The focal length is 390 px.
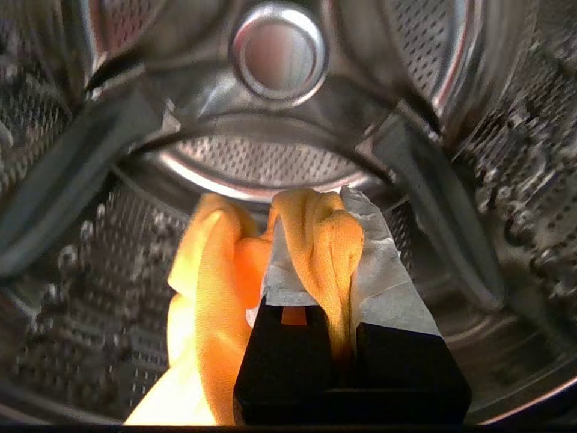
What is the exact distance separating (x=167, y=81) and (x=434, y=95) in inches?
14.68

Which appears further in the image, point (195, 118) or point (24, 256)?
point (195, 118)

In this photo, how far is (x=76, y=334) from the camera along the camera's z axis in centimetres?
39.5

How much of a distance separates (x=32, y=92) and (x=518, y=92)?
1.822 feet

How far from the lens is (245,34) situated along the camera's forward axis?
0.496 metres

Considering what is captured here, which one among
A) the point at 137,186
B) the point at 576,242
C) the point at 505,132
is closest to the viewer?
the point at 576,242

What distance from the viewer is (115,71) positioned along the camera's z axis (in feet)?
1.739

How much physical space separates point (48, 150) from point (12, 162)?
0.053 metres

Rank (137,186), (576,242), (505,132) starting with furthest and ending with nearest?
(137,186) > (505,132) > (576,242)

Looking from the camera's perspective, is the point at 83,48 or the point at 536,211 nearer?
the point at 536,211

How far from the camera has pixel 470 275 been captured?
39.6 cm

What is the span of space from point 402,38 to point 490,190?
8.81 inches

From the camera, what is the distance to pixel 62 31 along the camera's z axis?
479 mm

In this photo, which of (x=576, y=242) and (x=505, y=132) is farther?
(x=505, y=132)

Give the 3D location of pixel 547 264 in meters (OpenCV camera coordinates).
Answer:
(0.238, 0.044, 0.348)

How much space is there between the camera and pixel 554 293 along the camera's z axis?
33.3 centimetres

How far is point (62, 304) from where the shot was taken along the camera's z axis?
1.328 feet

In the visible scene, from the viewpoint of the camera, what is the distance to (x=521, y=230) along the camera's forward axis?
0.386 meters

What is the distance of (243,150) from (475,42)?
0.351 metres

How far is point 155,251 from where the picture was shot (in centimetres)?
53.9

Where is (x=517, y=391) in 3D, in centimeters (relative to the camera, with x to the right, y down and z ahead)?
(15.5, 11.9, 25.6)

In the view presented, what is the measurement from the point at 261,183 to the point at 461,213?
12.40 inches

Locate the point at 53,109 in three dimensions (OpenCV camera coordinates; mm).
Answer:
(-290, -133, 478)
